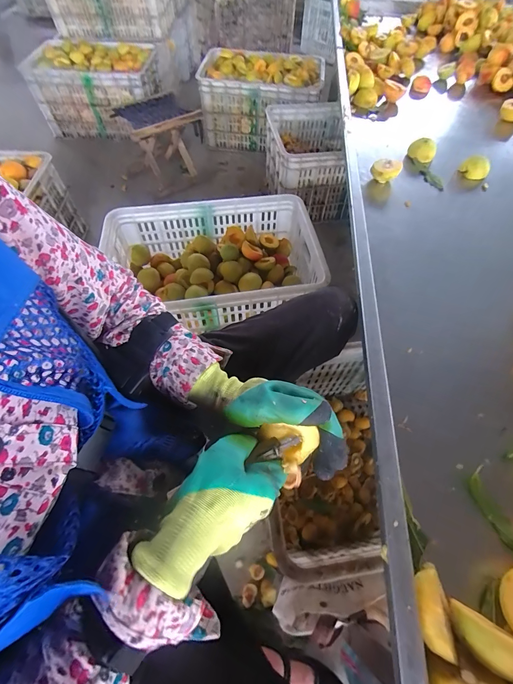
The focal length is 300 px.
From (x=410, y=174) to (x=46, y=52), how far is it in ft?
5.61

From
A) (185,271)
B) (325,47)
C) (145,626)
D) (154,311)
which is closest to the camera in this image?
(145,626)

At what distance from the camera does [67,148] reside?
1514 millimetres

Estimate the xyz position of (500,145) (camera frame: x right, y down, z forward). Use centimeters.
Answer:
(62.6, -50.2, 77.1)

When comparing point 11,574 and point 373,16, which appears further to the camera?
point 373,16

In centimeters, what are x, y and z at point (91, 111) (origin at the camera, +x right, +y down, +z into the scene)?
(-73.2, -102.5, 133.4)

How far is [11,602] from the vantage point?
153 mm

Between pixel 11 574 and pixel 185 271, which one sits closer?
pixel 11 574

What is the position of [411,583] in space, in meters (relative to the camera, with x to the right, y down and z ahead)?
(0.137, 0.214, 0.267)

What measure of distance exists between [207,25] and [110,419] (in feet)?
7.49

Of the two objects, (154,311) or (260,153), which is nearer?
(154,311)

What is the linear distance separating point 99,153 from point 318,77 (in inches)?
43.38

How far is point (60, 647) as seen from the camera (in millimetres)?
190

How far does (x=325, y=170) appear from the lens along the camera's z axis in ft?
3.46

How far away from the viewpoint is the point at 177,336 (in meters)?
0.34

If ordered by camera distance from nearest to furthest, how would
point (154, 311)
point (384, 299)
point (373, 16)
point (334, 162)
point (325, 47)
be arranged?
1. point (154, 311)
2. point (384, 299)
3. point (334, 162)
4. point (373, 16)
5. point (325, 47)

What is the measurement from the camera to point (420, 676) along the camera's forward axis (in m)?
0.24

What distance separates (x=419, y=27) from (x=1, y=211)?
1.73 metres

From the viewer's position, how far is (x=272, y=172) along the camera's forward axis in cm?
113.3

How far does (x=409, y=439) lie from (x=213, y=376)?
26.5 cm

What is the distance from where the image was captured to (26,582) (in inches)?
6.03

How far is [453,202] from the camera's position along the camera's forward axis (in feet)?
2.07

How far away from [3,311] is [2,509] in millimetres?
123
